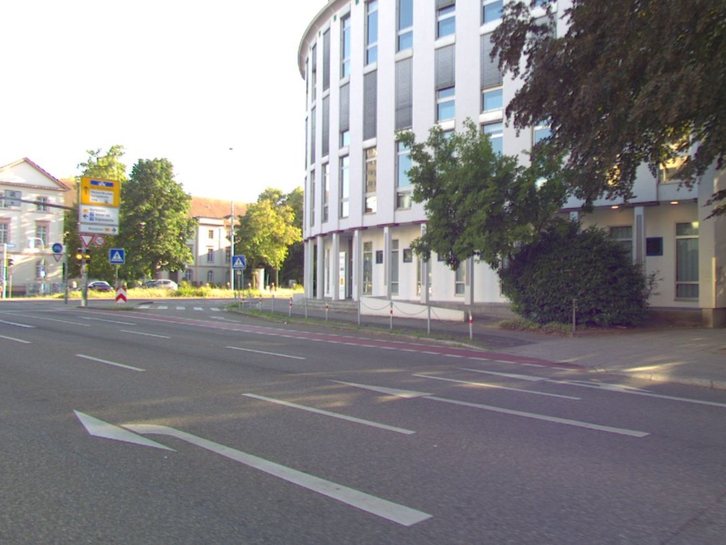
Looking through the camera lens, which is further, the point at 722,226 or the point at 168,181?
the point at 168,181

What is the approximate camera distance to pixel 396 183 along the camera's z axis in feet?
94.9

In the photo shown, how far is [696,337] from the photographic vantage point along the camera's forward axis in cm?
1502

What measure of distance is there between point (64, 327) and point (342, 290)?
15605 millimetres

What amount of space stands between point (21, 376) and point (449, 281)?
824 inches

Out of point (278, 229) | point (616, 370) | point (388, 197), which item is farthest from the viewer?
point (278, 229)

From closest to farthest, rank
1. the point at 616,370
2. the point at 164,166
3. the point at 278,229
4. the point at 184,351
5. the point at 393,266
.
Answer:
the point at 616,370 → the point at 184,351 → the point at 393,266 → the point at 278,229 → the point at 164,166

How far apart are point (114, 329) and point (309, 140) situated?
21572 mm

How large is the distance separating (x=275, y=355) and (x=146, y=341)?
4.02 m

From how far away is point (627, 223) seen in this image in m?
22.7

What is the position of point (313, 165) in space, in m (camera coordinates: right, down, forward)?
(-2.81, -6.02, 36.35)

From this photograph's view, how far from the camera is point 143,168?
76.2m

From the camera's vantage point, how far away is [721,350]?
12821 millimetres

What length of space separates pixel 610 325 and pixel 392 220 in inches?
505

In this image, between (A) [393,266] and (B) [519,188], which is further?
(A) [393,266]

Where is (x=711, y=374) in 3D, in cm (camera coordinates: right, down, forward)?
(565, 162, 978)

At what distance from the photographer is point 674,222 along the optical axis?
21276 mm

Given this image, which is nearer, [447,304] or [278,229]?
[447,304]

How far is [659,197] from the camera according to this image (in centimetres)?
2041

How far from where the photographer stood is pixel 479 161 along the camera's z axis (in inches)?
706

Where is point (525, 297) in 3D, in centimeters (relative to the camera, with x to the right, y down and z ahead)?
(511, 77, 1923)

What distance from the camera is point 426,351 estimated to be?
13811 mm

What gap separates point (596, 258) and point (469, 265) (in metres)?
8.31
